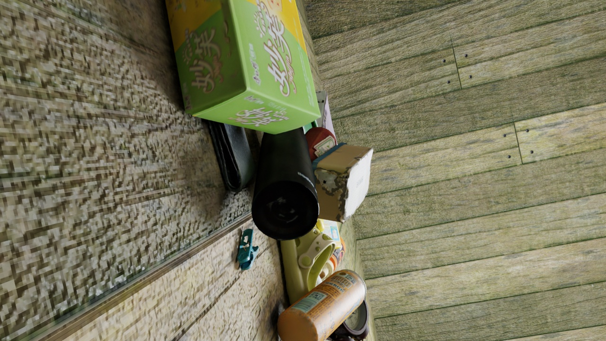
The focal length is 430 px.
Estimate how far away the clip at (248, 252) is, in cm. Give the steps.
Edges: (252, 229), (242, 270)
Physical span ≈ 4.5 cm
Span in pixels = √((252 − 242)² + (270 − 229)²) = 42 px
Distance from the camera = focal length × physical span ÷ span in pixels = 430 × 4.5 ÷ 42 = 46.1 cm
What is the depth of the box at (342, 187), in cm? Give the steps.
Edges: (342, 142), (342, 222)
Physical span ≈ 12.1 cm
Span in pixels = 222 − 142 = 80 px
Distance from the camera = focal length × physical span ÷ span in pixels = 430 × 12.1 ÷ 80 = 65.0 cm
